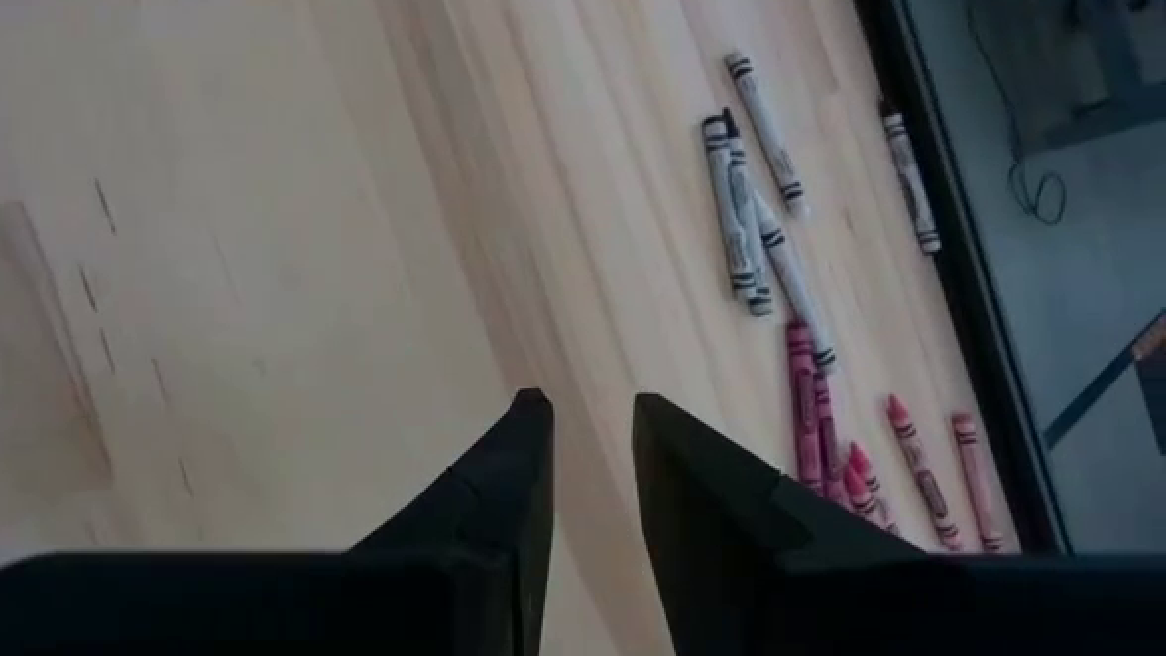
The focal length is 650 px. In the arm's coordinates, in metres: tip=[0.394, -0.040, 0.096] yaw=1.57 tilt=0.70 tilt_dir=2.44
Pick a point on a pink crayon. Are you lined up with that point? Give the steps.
Pink crayon: at (960, 421)
Going straight down, the gripper lands at: (410, 411)
Error right in the image ≈ 0.308 m
Error up in the image ≈ -0.007 m
Image right, in the arm's axes = (cos(yaw), sin(yaw)) = (cos(1.57), sin(1.57)) = (0.001, 1.000)
Image up, in the arm's axes = (-sin(yaw), cos(yaw)) = (-1.000, 0.001)
Move = error right * image right + error up * image up = 0.308 * (0.001, 1.000) + (-0.007) * (-1.000, 0.001) = (0.007, 0.308) m
Goal = tip + move = (0.394, -0.040) + (0.007, 0.308) = (0.401, 0.268) m
Length of the move = sqrt(0.007^2 + 0.308^2) = 0.308 m
Lined up (within 0.02 m)? 0.308 >= 0.02, so no
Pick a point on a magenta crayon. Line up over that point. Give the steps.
Magenta crayon: at (859, 460)
Going straight down, the gripper lands at: (410, 411)
Error right in the image ≈ 0.215 m
Error up in the image ≈ -0.024 m
Image right, in the arm's axes = (cos(yaw), sin(yaw)) = (cos(1.57), sin(1.57)) = (0.001, 1.000)
Image up, in the arm's axes = (-sin(yaw), cos(yaw)) = (-1.000, 0.001)
Move = error right * image right + error up * image up = 0.215 * (0.001, 1.000) + (-0.024) * (-1.000, 0.001) = (0.024, 0.215) m
Goal = tip + move = (0.394, -0.040) + (0.024, 0.215) = (0.418, 0.175) m
Length of the move = sqrt(0.024^2 + 0.215^2) = 0.216 m
Lined up before moving (within 0.02 m)? 0.216 >= 0.02, so no
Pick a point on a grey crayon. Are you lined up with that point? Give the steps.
Grey crayon: at (736, 62)
Going straight down, the gripper lands at: (410, 411)
Error right in the image ≈ 0.142 m
Error up in the image ≈ 0.153 m
Image right, in the arm's axes = (cos(yaw), sin(yaw)) = (cos(1.57), sin(1.57)) = (0.001, 1.000)
Image up, in the arm's axes = (-sin(yaw), cos(yaw)) = (-1.000, 0.001)
Move = error right * image right + error up * image up = 0.142 * (0.001, 1.000) + 0.153 * (-1.000, 0.001) = (-0.153, 0.142) m
Goal = tip + move = (0.394, -0.040) + (-0.153, 0.142) = (0.241, 0.102) m
Length of the move = sqrt((-0.153)^2 + 0.142^2) = 0.209 m
Lined up (within 0.02 m)? 0.209 >= 0.02, so no
